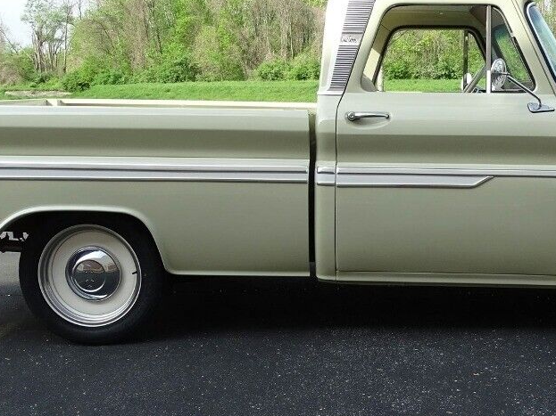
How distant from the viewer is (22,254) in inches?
181

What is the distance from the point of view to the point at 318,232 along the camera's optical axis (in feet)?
13.9

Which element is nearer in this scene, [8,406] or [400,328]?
[8,406]

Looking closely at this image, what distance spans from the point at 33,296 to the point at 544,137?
9.66 feet

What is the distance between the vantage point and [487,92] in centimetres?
417

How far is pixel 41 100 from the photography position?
5.57 metres

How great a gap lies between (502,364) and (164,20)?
44.7 m

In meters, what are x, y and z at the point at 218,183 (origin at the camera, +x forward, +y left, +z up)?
(4.28, 0.31, 0.13)

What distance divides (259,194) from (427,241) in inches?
36.9

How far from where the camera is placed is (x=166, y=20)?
46.5 metres

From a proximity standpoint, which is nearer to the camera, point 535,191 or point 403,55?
point 535,191

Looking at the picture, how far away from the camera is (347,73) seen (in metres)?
4.25

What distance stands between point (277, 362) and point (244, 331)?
22.0 inches

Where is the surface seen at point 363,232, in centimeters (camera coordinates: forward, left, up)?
(420, -46, -13)

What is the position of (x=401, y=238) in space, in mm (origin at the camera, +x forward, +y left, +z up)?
(4181, -665, -164)

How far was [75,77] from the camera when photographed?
39.1m

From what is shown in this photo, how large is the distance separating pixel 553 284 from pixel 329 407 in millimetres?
1502

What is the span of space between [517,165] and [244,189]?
147 centimetres

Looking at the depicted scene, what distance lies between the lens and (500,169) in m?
4.07

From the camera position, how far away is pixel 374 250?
13.9ft
